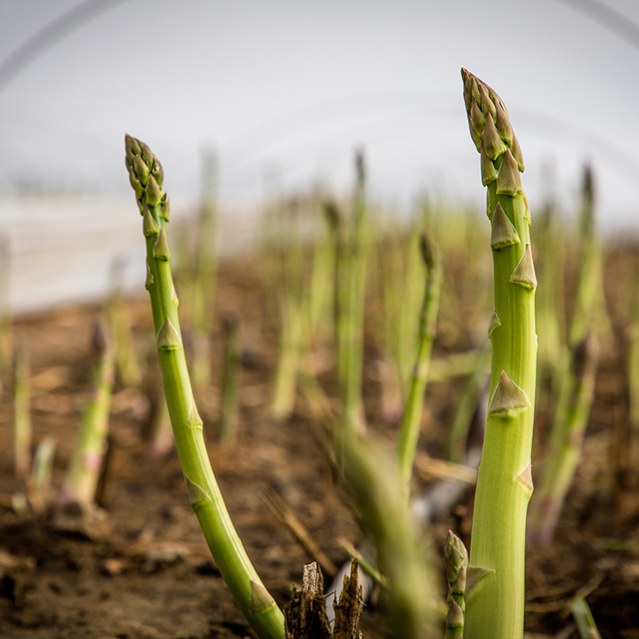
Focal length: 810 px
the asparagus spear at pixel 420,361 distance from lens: 19 in
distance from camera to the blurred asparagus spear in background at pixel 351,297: 24 in
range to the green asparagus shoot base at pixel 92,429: 23 in
